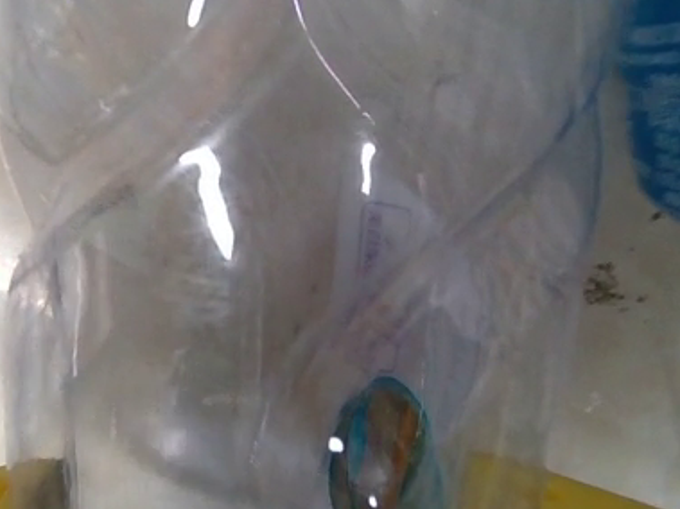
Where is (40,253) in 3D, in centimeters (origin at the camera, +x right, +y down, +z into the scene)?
(-4.9, 0.0, 11.1)

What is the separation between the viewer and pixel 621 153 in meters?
0.12

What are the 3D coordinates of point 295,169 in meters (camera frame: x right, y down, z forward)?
(-0.007, -0.014, 0.112)

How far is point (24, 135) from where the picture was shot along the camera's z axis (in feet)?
0.35

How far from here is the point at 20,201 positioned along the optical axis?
10.9 cm

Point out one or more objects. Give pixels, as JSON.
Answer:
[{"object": "clear bottle", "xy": [289, 239]}]

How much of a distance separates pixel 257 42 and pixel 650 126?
5.5 cm

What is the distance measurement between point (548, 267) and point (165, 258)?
63 mm

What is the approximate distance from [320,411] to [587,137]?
0.203 ft

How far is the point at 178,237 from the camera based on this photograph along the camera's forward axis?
112 mm

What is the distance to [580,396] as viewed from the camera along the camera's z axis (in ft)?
0.42

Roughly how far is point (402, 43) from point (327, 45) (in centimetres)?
1.2

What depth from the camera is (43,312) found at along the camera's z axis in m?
0.11

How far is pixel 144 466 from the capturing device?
123mm

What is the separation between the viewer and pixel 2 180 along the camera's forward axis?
10.7 centimetres
